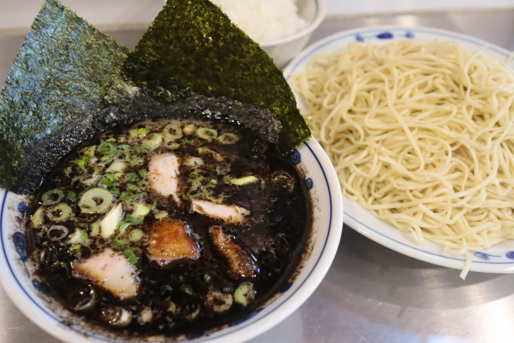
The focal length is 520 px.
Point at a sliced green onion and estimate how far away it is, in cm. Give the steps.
Position in the image: (95, 200)
Opposite edges: (78, 204), (112, 196)
Apparent size = sqrt((112 - 78)^2 + (204 - 196)^2) = 35 px
Real size: about 2.2 cm
Distance from the camera = focal length * real size / apparent size = 520 * 2.2 / 35 = 32.7 cm
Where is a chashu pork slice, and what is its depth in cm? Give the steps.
Position in the image: (110, 273)
Opposite edges: (75, 262), (138, 286)
Apparent size = sqrt((138 - 75)^2 + (286 - 262)^2) = 67 px
Real size: about 3.9 cm
Distance from the camera = focal length * real size / apparent size = 520 * 3.9 / 67 = 30.3 cm
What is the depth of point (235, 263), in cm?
30.2
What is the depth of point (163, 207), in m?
0.329
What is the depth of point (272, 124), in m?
0.371
